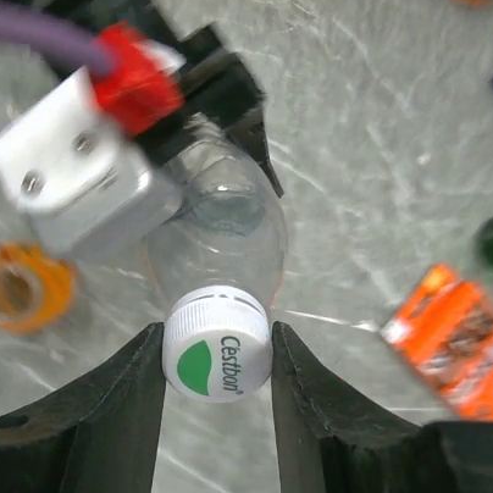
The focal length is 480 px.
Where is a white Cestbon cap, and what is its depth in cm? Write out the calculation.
Position in the image: (216, 363)
Endpoints: (217, 286), (217, 402)
Span in pixels = 402 − 286 = 116 px
Actual span ≈ 3.4 cm
Distance = focal length × actual span / span in pixels = 480 × 3.4 / 116 = 14.1 cm
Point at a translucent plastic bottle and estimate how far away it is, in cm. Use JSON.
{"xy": [216, 223], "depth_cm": 16.9}
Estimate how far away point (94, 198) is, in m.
0.133
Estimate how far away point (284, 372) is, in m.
0.103
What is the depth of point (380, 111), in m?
0.469
